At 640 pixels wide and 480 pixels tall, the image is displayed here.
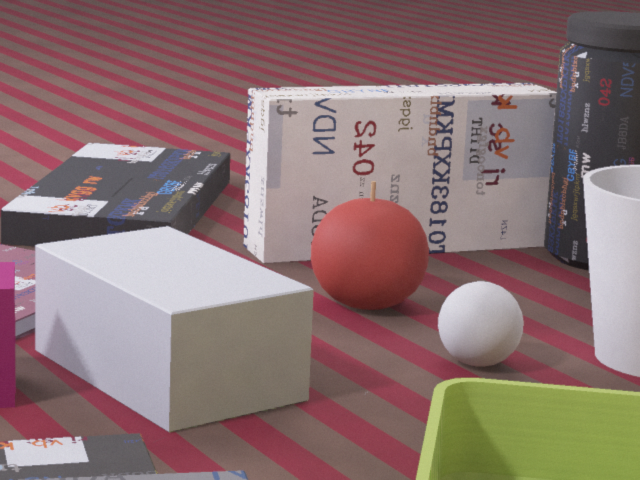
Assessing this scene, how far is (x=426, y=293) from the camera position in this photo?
864mm

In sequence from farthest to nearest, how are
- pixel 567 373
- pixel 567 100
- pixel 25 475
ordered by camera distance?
pixel 567 100, pixel 567 373, pixel 25 475

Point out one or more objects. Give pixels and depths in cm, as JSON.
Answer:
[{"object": "box", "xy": [413, 156], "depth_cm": 92.1}]

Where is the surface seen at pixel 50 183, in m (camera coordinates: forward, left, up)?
(0.979, 0.165, 0.035)

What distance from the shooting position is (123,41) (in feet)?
5.658

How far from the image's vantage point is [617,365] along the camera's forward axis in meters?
0.754

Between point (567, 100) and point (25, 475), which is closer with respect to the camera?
point (25, 475)

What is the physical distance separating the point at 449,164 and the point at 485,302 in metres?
0.210

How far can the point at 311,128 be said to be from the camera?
2.934 feet

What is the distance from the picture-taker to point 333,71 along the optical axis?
5.210 ft

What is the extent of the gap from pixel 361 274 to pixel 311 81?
0.741m

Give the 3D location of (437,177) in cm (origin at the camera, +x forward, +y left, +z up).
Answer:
(93.0, -6.8, 3.6)

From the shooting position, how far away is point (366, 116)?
904 mm

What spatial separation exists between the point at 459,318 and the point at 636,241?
0.287 feet

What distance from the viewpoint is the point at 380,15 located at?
6.710ft

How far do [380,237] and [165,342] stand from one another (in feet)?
0.605

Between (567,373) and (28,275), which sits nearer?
(567,373)

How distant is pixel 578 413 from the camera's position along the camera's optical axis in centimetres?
61.1
